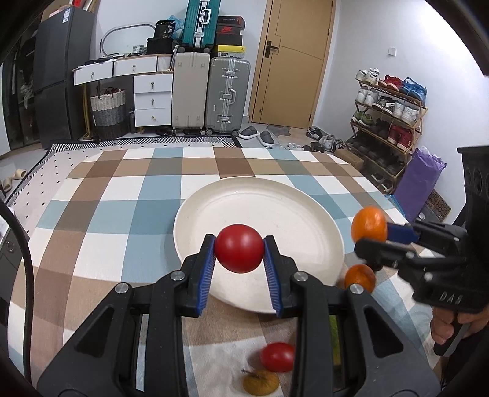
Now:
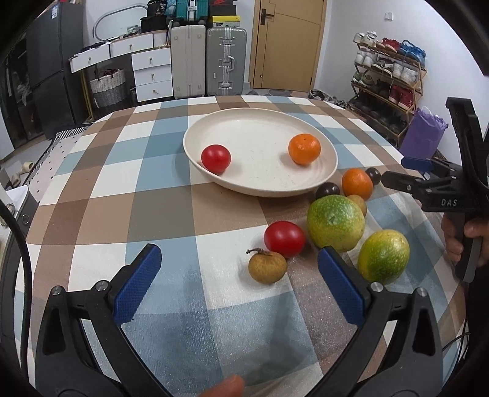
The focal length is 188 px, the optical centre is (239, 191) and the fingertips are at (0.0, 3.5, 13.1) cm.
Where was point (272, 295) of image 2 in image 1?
out of view
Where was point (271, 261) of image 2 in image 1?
[265, 384]
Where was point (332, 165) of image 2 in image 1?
[338, 256]
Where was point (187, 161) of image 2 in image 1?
[176, 256]
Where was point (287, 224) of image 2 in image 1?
[284, 348]
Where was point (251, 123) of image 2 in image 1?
[251, 194]
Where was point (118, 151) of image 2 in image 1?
[102, 214]
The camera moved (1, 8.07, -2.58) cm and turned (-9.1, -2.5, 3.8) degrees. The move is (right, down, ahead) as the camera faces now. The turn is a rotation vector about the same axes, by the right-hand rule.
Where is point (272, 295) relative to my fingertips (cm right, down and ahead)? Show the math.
Match in image 1: out of view, so can't triangulate
Depth ~ 13.7 cm
Right of the camera ~ 2.7 cm
Down from the camera ~ 8.6 cm
Offset = (right, down, depth) - fingertips = (2.7, 8.6, 13.7) - (0.0, 3.5, 13.1) = (2.7, 5.1, 0.6) cm
If I closed now, would that point be between the fingertips? no
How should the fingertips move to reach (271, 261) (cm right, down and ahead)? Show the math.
Match in image 1: (265, 384)
Lens distortion: too large to triangulate
Depth ~ 13.3 cm
Right of the camera ~ 2.4 cm
Down from the camera ~ 5.2 cm
Offset = (right, down, depth) - fingertips = (2.4, 5.2, 13.3) - (0.0, 3.5, 13.1) = (2.4, 1.7, 0.2) cm
If I closed now, would that point be between the fingertips? maybe
